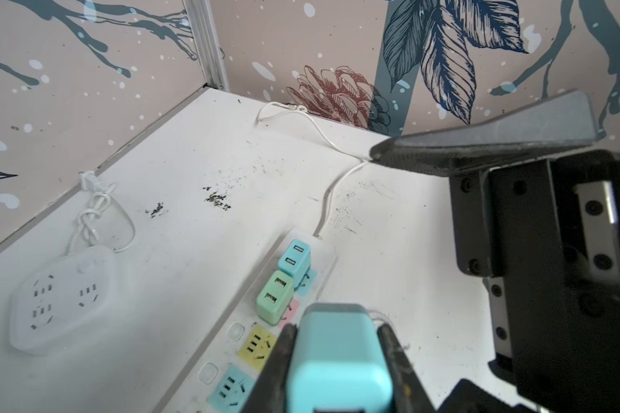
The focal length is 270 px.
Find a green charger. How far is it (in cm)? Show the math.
Position in the image: (272, 300)
Edge pixels: (262, 290), (288, 304)
Size in pixels = √((288 − 262)² + (304 − 290)²) = 30 px
Real size ≈ 3.2 cm
Depth = focal length × real size / size in pixels = 270 × 3.2 / 30 = 28.8 cm
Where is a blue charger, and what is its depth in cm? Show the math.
Position in the image: (338, 389)
Edge pixels: (290, 364), (386, 364)
Size in pixels = 386 − 290 = 96 px
Real size ≈ 2.4 cm
Depth = focal length × real size / size in pixels = 270 × 2.4 / 96 = 6.8 cm
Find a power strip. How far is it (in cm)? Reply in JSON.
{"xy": [225, 370], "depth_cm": 27.6}
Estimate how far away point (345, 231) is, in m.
0.43
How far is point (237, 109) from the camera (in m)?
0.62
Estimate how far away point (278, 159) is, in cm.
52.5
